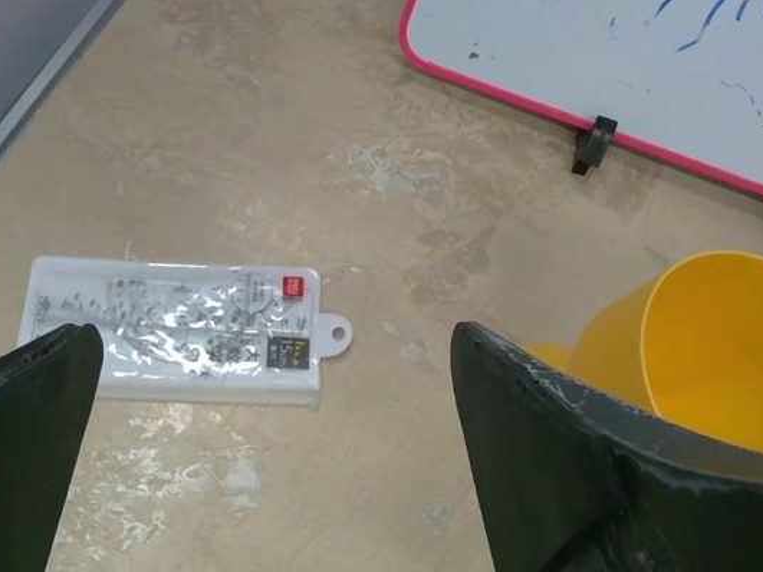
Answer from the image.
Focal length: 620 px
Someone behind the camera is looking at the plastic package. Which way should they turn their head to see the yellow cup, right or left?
right
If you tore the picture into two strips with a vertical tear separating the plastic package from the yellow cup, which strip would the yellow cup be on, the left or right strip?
right
